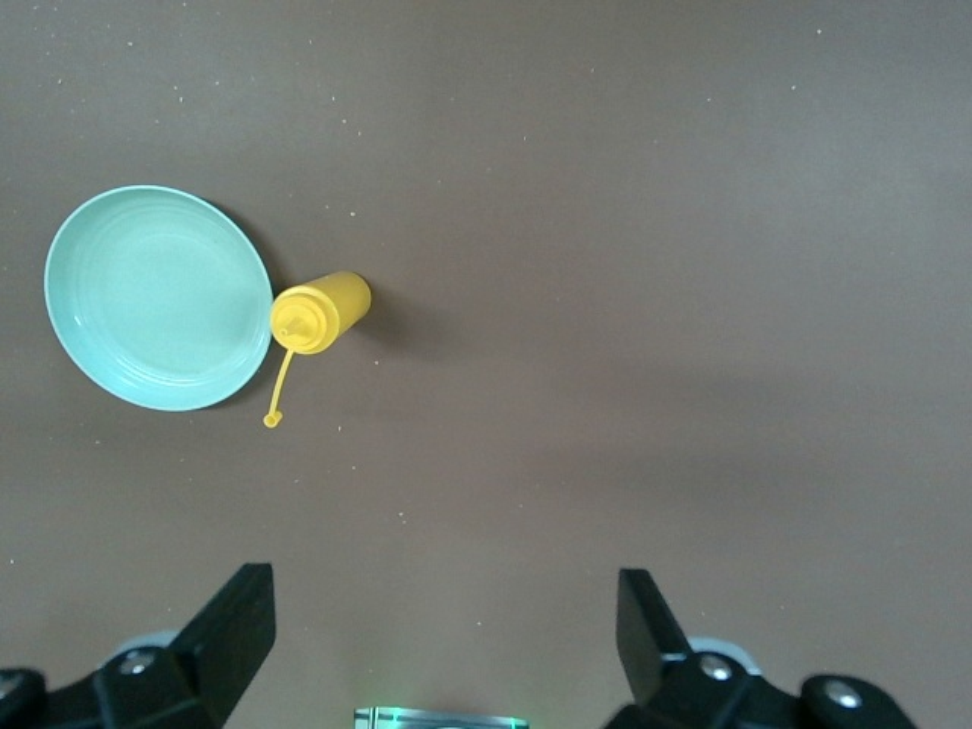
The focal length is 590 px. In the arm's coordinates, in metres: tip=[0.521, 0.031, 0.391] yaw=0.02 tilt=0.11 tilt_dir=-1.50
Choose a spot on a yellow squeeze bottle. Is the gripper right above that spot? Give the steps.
Yellow squeeze bottle: at (319, 310)
Going straight down, the gripper lands at: (471, 338)
Gap right in the image ≈ -0.097 m
Gap up in the image ≈ 0.046 m
Image right, in the arm's axes = (cos(yaw), sin(yaw)) = (cos(0.02), sin(0.02)) = (1.000, 0.020)
Image up, in the arm's axes = (-sin(yaw), cos(yaw)) = (-0.020, 1.000)
Move = gap right · image right + gap up · image up = -0.097 · (1.000, 0.020) + 0.046 · (-0.020, 1.000) = (-0.098, 0.044) m
New position = tip + move = (0.521, 0.031) + (-0.098, 0.044) = (0.423, 0.075) m
Distance to move = √((-0.098)² + 0.044²) = 0.107 m
Lined up (within 0.02 m)? 0.107 ≥ 0.02, so no
